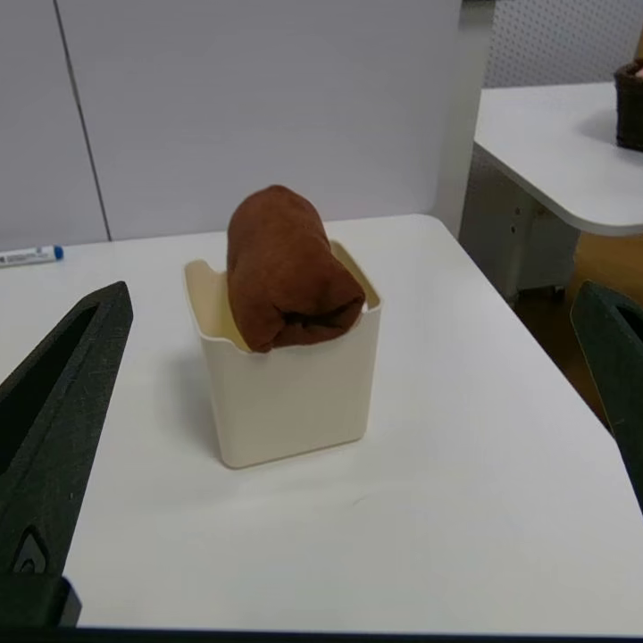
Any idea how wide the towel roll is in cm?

About 7.0cm.

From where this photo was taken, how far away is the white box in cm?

About 37.9cm.

